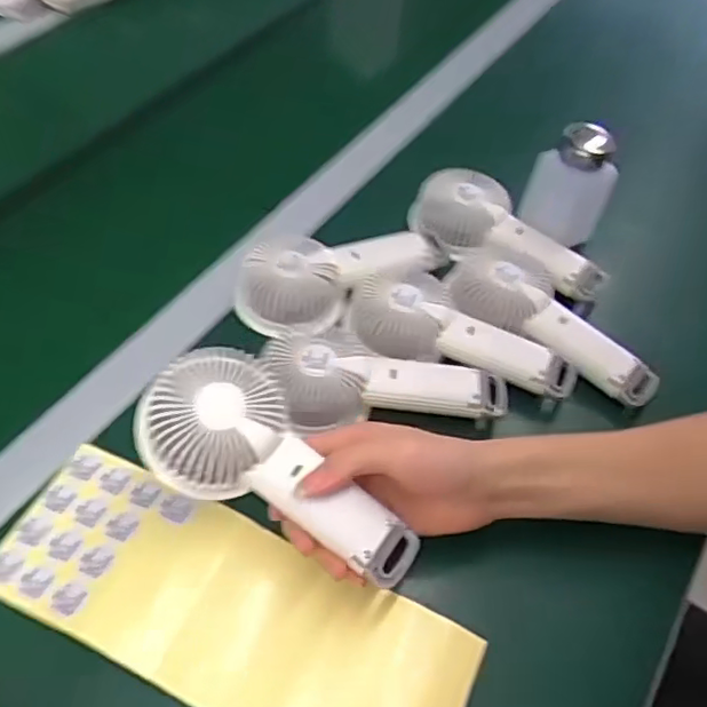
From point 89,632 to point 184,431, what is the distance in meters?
0.134

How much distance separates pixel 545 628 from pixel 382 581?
14.3 cm

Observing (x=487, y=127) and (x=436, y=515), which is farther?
(x=487, y=127)

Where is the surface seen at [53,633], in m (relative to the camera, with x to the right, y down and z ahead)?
(-0.176, 0.164, 0.408)

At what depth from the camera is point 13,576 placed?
431 mm

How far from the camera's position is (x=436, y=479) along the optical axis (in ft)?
1.324

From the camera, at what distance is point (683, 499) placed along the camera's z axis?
1.457ft

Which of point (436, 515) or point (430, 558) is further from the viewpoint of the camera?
point (430, 558)

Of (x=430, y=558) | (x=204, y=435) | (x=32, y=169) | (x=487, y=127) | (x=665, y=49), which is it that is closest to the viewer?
(x=204, y=435)

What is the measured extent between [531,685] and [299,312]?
1.023ft

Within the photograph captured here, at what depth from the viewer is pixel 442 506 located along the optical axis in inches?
16.53

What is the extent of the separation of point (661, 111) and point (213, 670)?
4.228ft

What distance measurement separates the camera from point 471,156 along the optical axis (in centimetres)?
100.9

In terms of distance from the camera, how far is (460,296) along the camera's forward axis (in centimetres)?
55.4

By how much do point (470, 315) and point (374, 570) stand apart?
0.231m

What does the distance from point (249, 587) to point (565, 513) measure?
20.5 centimetres

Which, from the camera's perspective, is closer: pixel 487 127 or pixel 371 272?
pixel 371 272

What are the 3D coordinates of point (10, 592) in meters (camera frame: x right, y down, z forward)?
(-0.209, 0.146, 0.425)

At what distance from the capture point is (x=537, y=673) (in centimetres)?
45.0

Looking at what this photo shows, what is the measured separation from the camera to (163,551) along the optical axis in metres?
0.441

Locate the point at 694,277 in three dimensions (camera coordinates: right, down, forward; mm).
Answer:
(740, -165, 1508)

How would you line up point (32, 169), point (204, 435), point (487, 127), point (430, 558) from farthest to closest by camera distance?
point (487, 127)
point (32, 169)
point (430, 558)
point (204, 435)

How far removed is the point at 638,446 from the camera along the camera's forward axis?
0.453 meters
